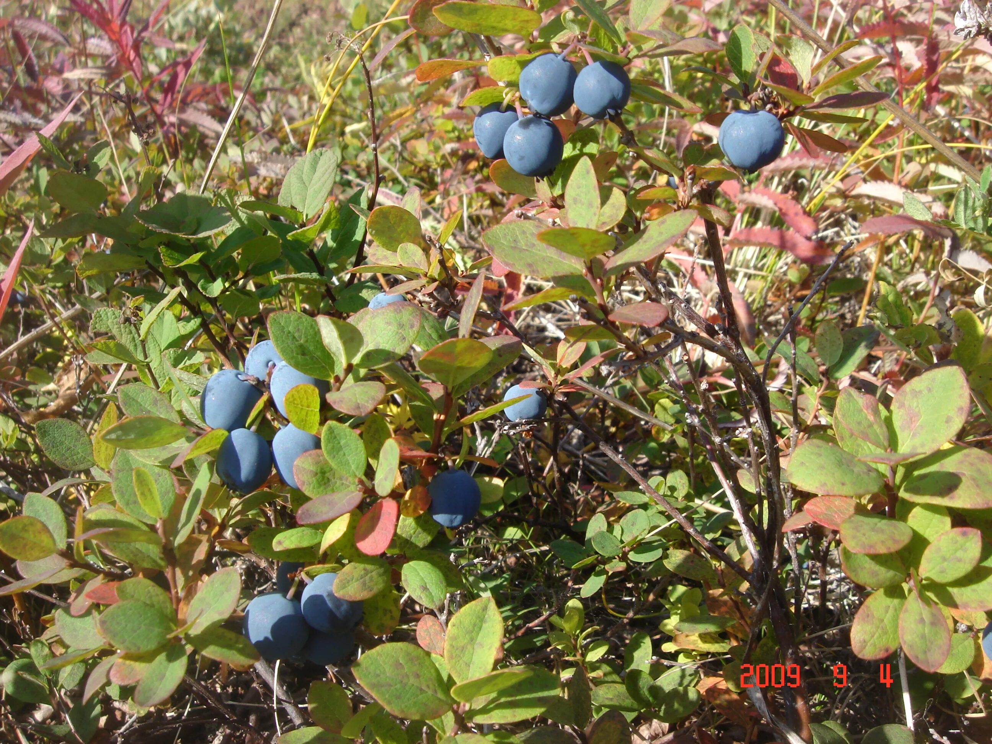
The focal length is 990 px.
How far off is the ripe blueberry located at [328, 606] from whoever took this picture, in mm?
176 mm.

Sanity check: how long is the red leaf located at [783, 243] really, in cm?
2.7 cm.

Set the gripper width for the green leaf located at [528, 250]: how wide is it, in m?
0.009 m.

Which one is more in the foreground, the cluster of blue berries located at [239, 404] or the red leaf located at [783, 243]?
The cluster of blue berries.

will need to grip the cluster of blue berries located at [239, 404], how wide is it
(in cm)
2.3 cm.

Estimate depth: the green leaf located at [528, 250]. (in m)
0.165 m.

